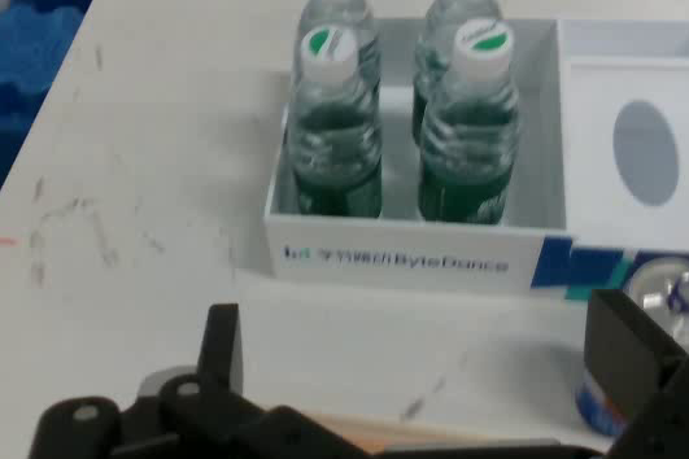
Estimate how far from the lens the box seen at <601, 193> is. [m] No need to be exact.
0.50 metres
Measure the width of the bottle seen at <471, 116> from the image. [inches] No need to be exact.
2 inches
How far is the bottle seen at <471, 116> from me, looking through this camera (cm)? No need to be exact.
45 centimetres
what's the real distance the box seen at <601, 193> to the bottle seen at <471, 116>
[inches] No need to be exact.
4 inches
